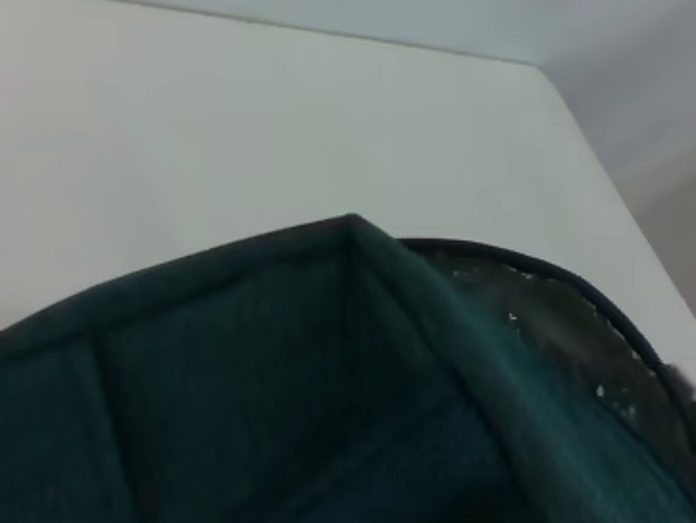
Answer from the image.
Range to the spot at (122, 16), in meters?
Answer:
Estimated at 0.536 m.
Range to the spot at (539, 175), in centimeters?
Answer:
Its depth is about 80.7 cm.
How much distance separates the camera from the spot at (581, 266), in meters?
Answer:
Maybe 0.783 m.
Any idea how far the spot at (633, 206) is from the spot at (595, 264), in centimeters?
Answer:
About 99.2 cm apart.
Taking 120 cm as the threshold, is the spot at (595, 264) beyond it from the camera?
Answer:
no
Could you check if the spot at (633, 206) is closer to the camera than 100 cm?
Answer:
no
